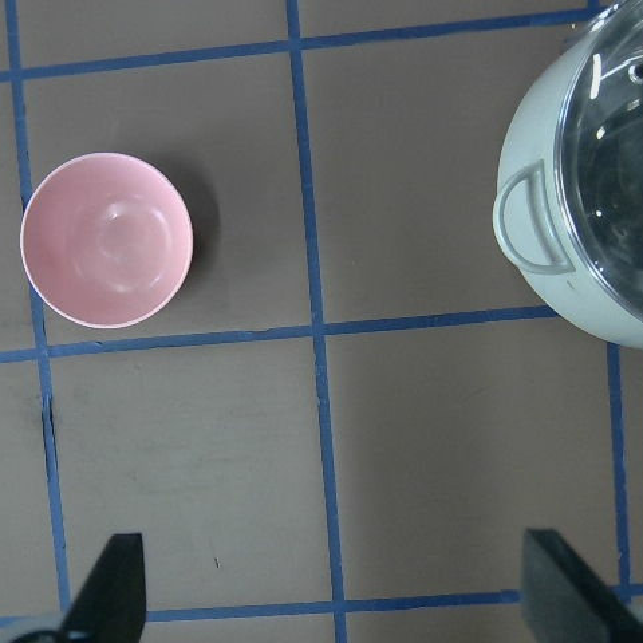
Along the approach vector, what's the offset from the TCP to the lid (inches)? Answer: 12.6 inches
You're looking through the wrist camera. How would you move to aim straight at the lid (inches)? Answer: right 9.9 inches, then up 6.8 inches
